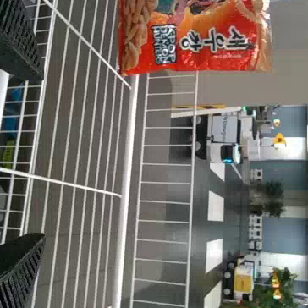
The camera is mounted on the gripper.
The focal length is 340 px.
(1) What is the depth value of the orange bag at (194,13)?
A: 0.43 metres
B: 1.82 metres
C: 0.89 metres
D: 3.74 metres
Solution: A: 0.43 metres
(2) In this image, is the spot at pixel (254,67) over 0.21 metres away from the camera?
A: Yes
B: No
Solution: A: Yes
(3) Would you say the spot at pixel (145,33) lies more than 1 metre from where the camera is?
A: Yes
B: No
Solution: B: No
